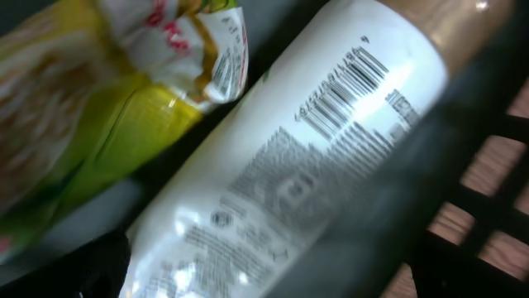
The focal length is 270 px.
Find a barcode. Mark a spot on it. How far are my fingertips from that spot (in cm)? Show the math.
Where the fingertips would meet: at (263, 245), depth ≈ 9.5 cm
Barcode: at (357, 78), depth ≈ 8.4 cm
Ahead = object depth - fingertip depth = 8.4 - 9.5 = -1.1 cm
Right of the fingertips ≈ 3.0 cm
Down from the fingertips ≈ -5.6 cm
Distance = sqrt(ahead^2 + right^2 + down^2) = sqrt((-1.1)^2 + 3.0^2 + (-5.6)^2) = 6.4 cm
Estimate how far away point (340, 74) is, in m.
0.085
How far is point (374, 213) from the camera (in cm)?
14.2
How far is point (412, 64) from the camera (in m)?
0.086
